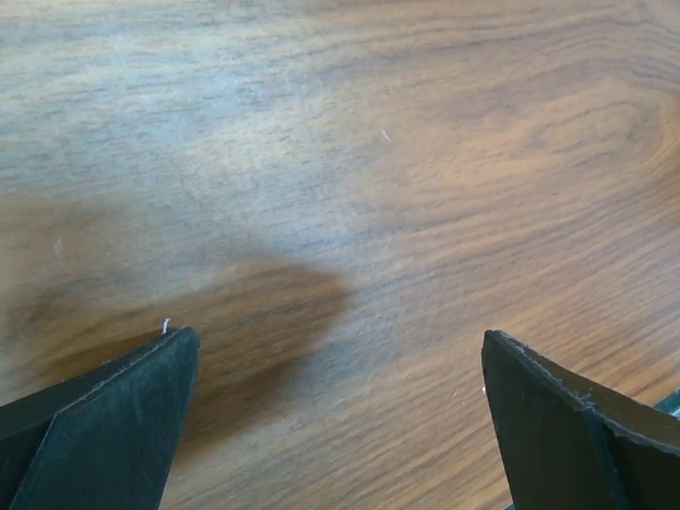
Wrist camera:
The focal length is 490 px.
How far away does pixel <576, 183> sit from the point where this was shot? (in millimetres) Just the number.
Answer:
233
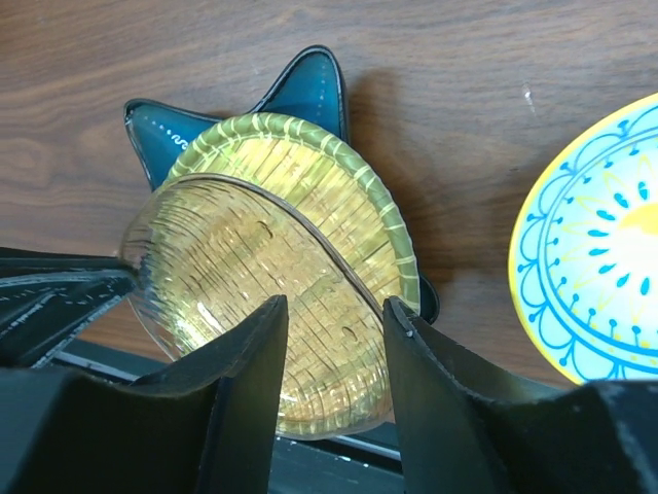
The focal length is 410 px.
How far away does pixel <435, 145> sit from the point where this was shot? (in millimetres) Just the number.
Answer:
215
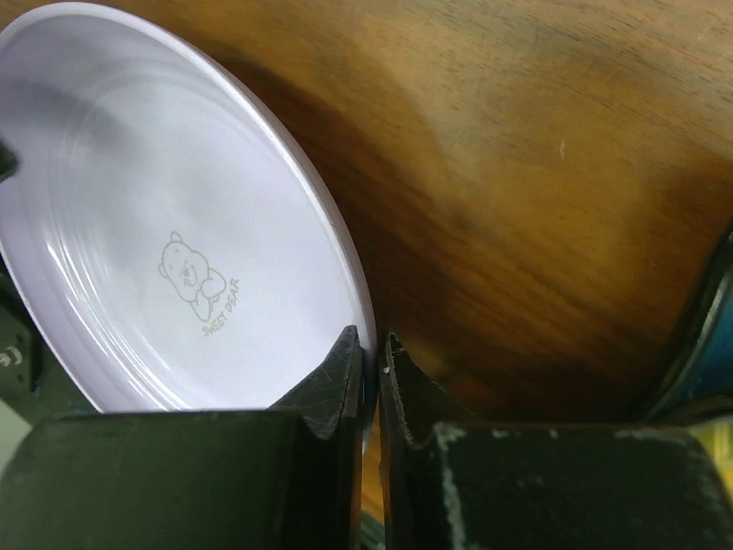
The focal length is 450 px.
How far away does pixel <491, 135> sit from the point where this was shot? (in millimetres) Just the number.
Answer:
133
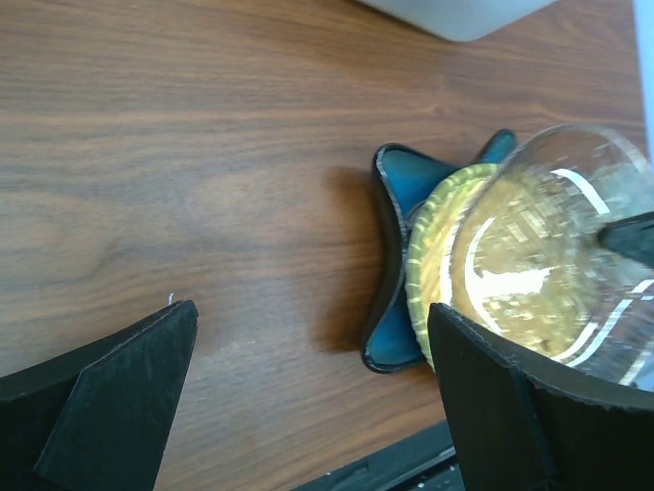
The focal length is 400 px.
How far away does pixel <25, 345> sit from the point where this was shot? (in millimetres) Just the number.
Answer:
185
